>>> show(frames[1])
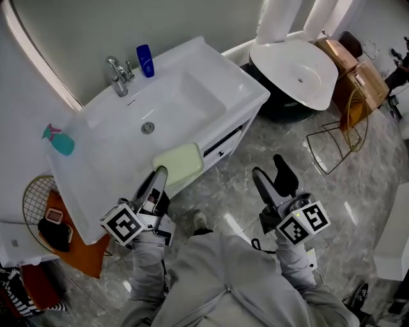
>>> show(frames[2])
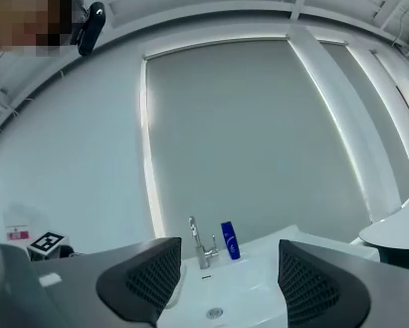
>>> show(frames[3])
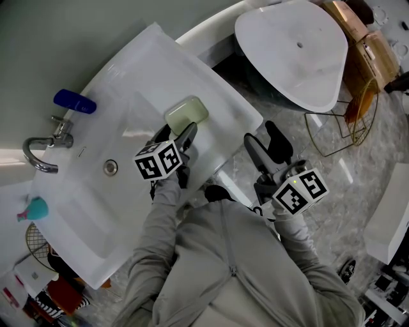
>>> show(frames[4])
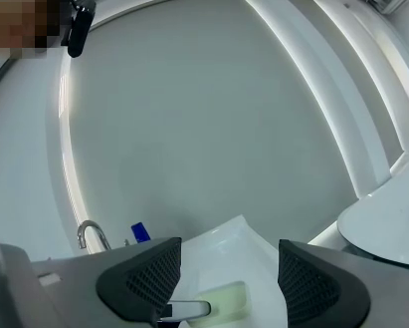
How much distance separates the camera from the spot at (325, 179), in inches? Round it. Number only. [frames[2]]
33

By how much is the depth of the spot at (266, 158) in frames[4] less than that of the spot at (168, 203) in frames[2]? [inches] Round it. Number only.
9

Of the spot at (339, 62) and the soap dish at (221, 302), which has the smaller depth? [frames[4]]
soap dish at (221, 302)

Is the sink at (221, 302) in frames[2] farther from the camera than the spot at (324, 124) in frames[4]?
No

